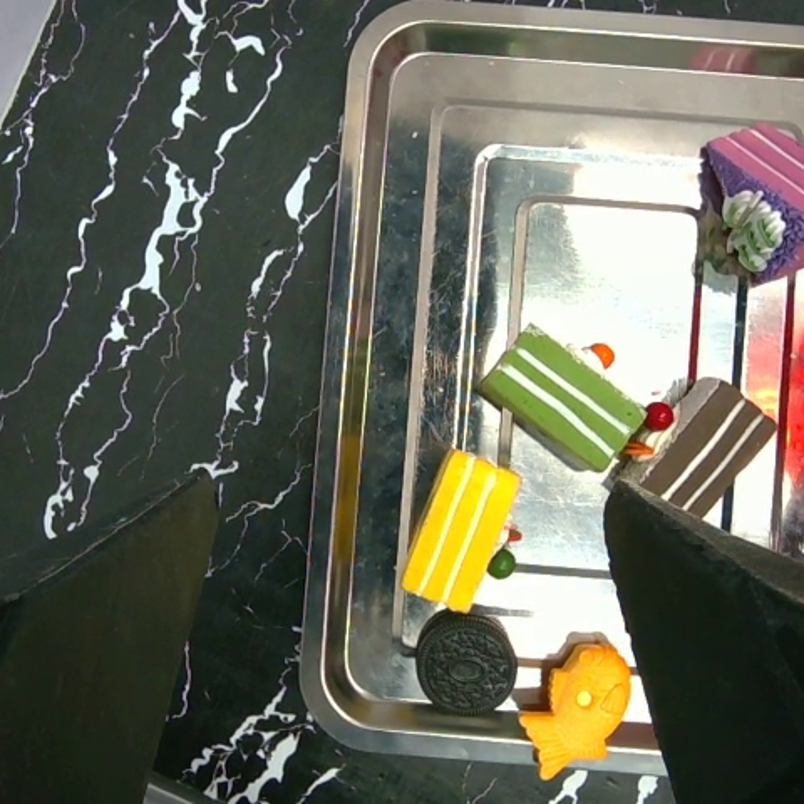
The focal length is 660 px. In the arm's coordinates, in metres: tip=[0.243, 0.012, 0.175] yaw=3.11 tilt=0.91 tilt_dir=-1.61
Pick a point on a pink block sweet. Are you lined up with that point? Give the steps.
Pink block sweet: at (793, 210)
Where the gripper would land if lowered straight down: (413, 458)
Gap right in the image ~ 0.155 m
Gap up in the image ~ 0.103 m
Image right, in the arm's axes = (cos(yaw), sin(yaw)) = (cos(3.11), sin(3.11)) = (-1.000, 0.032)
Image up, in the arm's axes = (-sin(yaw), cos(yaw)) = (-0.032, -1.000)
Move = gap right * image right + gap up * image up = 0.155 * (-1.000, 0.032) + 0.103 * (-0.032, -1.000) = (-0.158, -0.098) m
Goal = tip + move = (0.243, 0.012) + (-0.158, -0.098) = (0.085, -0.086) m
Distance to move = sqrt((-0.158)**2 + (-0.098)**2) = 0.186 m
Lined up (within 0.02 m)? 0.186 >= 0.02, so no
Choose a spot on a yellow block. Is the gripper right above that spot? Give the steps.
Yellow block: at (473, 493)
Where the gripper would land if lowered straight down: (413, 458)
Gap right in the image ~ 0.025 m
Gap up in the image ~ -0.013 m
Image right, in the arm's axes = (cos(yaw), sin(yaw)) = (cos(3.11), sin(3.11)) = (-1.000, 0.032)
Image up, in the arm's axes = (-sin(yaw), cos(yaw)) = (-0.032, -1.000)
Move = gap right * image right + gap up * image up = 0.025 * (-1.000, 0.032) + (-0.013) * (-0.032, -1.000) = (-0.025, 0.014) m
Goal = tip + move = (0.243, 0.012) + (-0.025, 0.014) = (0.218, 0.026) m
Distance to move = sqrt((-0.025)**2 + 0.014**2) = 0.029 m
Lined up (within 0.02 m)? 0.029 >= 0.02, so no
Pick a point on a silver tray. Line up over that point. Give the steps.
Silver tray: at (521, 143)
Where the gripper would land if lowered straight down: (413, 458)
Gap right in the image ~ 0.052 m
Gap up in the image ~ 0.150 m
Image right, in the arm's axes = (cos(yaw), sin(yaw)) = (cos(3.11), sin(3.11)) = (-1.000, 0.032)
Image up, in the arm's axes = (-sin(yaw), cos(yaw)) = (-0.032, -1.000)
Move = gap right * image right + gap up * image up = 0.052 * (-1.000, 0.032) + 0.150 * (-0.032, -1.000) = (-0.057, -0.148) m
Goal = tip + move = (0.243, 0.012) + (-0.057, -0.148) = (0.186, -0.136) m
Distance to move = sqrt((-0.057)**2 + (-0.148)**2) = 0.159 m
Already lined up (within 0.02 m)? 0.159 >= 0.02, so no
